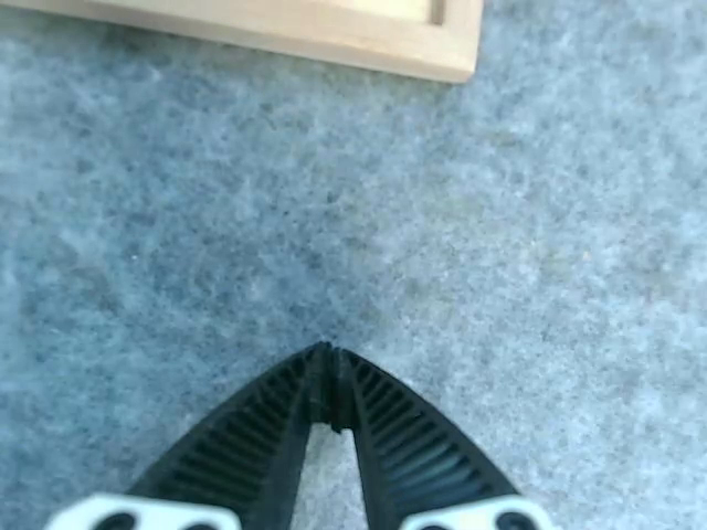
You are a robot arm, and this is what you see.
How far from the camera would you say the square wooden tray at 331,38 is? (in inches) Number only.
4.9
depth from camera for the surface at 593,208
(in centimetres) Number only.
13.4
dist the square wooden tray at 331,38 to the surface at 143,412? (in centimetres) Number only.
10.3
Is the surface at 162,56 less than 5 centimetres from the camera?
no
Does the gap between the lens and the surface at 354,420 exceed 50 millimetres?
yes
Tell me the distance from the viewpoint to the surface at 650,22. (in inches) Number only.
5.4
